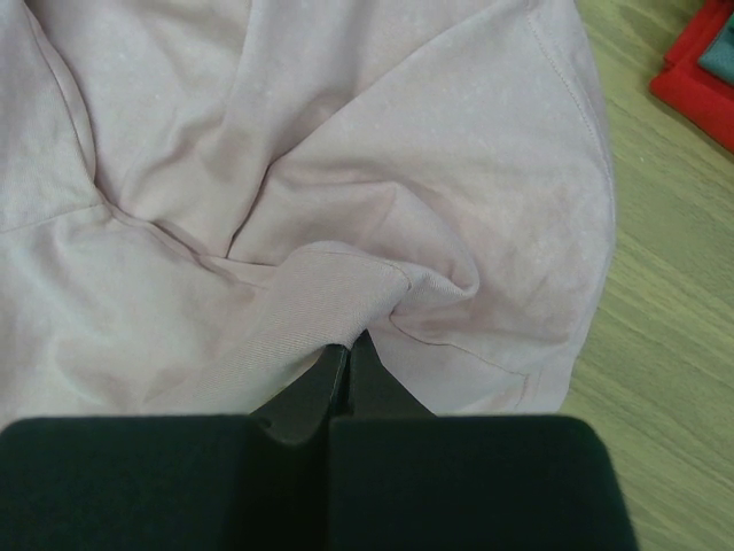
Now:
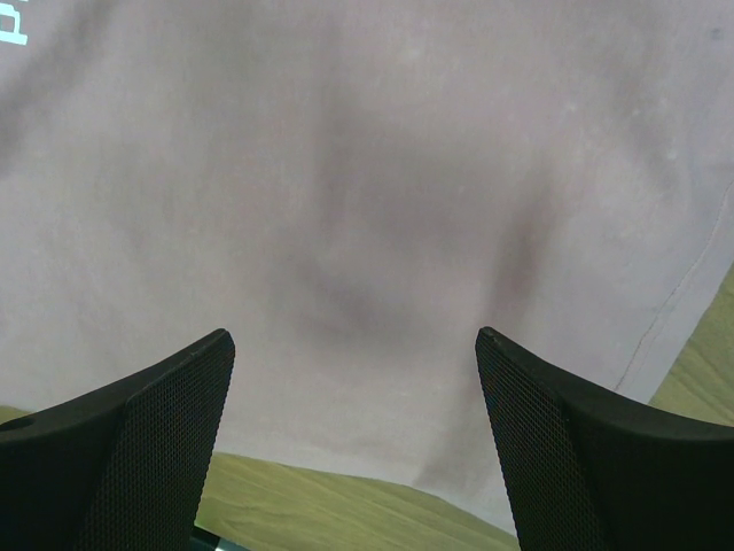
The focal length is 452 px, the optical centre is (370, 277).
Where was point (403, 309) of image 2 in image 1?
hidden
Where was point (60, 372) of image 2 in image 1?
hidden
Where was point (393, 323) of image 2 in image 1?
hidden
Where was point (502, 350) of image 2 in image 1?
on the gripper
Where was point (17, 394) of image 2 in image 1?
hidden
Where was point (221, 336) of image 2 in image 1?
on the gripper
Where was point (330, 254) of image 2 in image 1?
hidden
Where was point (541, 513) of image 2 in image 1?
on the gripper
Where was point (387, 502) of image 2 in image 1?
out of view
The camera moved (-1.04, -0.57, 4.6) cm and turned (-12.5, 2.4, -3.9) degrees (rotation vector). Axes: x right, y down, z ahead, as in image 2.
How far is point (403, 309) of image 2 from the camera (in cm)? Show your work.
Match in image 1: hidden, so can't triangulate
Depth ≈ 20.8 cm
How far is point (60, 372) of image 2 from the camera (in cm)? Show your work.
Match in image 1: hidden, so can't triangulate
Depth ≈ 21.9 cm
